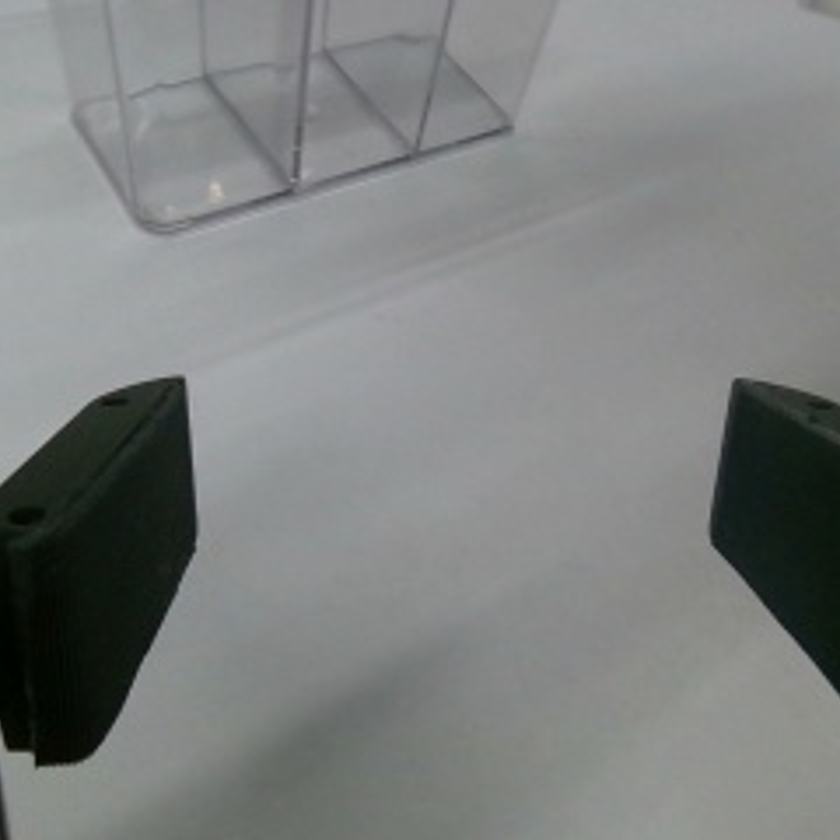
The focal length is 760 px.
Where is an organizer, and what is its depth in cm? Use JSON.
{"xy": [250, 99], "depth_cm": 18.0}
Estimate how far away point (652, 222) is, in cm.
23.6
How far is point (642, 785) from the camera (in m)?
0.144
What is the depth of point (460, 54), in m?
0.207
